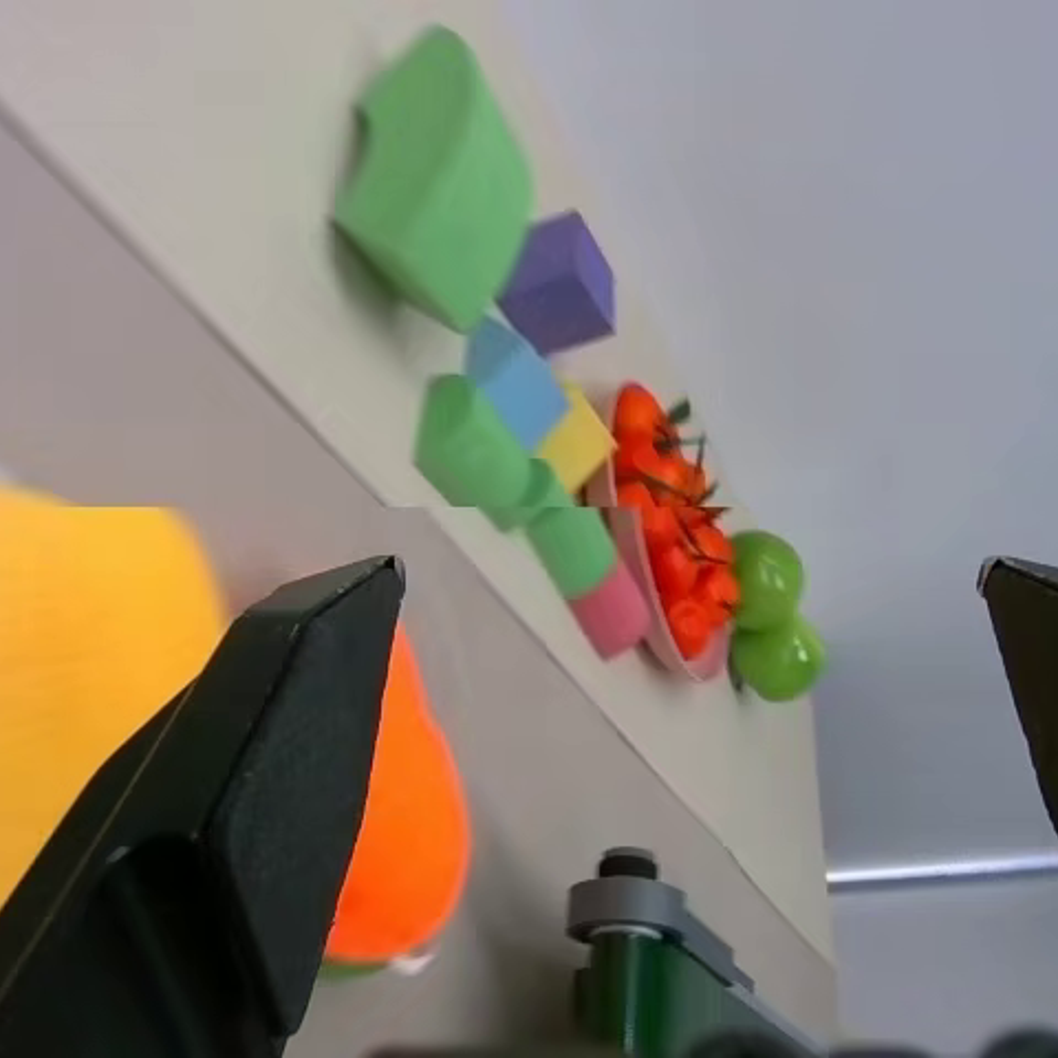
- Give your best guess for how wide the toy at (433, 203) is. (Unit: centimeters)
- Maybe 8.0 centimeters.
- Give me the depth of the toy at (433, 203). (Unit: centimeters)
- Around 30.2 centimeters.
